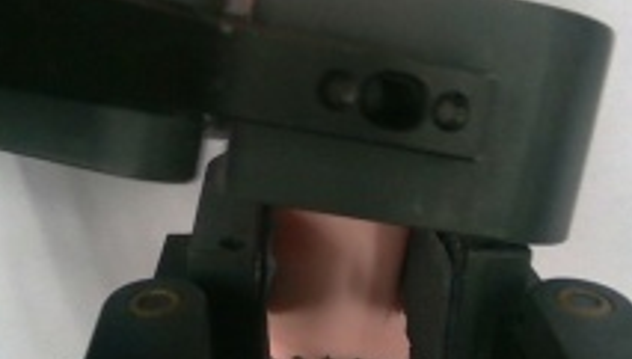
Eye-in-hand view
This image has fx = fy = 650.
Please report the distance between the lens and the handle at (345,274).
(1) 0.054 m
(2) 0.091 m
2
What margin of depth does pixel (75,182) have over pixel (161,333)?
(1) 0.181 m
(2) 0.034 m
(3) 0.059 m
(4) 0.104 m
4
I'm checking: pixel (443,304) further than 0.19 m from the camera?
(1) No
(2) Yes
1
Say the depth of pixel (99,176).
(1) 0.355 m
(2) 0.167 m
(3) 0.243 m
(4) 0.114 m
2
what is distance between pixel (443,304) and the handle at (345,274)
0.017 m.
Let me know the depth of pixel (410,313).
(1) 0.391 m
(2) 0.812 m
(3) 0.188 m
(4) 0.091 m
4
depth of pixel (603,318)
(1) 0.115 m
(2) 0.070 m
2
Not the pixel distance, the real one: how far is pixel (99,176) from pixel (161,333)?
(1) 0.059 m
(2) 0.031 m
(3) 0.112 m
3
